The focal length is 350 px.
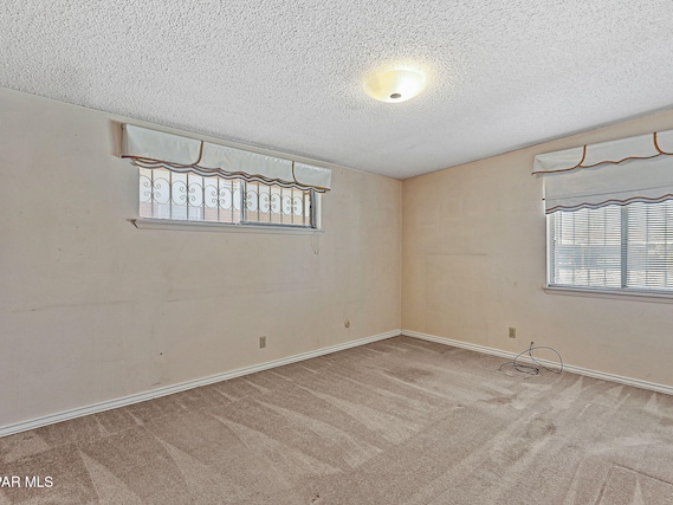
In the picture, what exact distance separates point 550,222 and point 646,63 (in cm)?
177

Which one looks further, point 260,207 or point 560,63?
point 260,207

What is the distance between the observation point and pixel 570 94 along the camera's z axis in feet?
7.98

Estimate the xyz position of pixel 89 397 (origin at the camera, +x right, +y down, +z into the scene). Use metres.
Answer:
(-1.86, 1.10, 2.68)

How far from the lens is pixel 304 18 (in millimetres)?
1699

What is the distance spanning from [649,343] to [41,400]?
477 centimetres

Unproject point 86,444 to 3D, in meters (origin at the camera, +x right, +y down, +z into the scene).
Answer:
(-1.57, 1.21, 2.24)

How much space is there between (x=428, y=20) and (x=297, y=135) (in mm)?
1829

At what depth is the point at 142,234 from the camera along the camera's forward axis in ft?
9.63

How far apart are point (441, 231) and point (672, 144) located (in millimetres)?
2342

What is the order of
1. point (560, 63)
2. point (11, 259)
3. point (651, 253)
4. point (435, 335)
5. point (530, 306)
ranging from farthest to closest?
point (435, 335) > point (530, 306) > point (651, 253) > point (11, 259) > point (560, 63)

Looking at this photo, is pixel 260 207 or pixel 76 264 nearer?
pixel 76 264

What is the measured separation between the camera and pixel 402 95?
2.23 m

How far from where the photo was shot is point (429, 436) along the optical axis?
2.22 metres

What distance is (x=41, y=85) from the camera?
2.38 m

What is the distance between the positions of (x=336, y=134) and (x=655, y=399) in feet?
11.5

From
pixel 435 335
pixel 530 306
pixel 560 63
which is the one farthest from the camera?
pixel 435 335

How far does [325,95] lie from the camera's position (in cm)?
250

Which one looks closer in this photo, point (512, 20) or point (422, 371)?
point (512, 20)

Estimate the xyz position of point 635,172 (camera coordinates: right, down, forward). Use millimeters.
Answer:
(2597, -697, 2904)

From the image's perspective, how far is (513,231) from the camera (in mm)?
3808

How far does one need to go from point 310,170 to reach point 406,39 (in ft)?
7.36

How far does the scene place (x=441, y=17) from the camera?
65.6 inches
